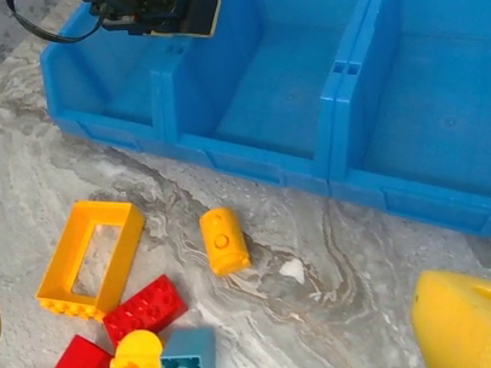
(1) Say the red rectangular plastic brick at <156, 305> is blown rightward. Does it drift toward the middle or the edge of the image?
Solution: the middle
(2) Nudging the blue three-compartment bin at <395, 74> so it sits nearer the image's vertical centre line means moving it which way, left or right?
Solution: left
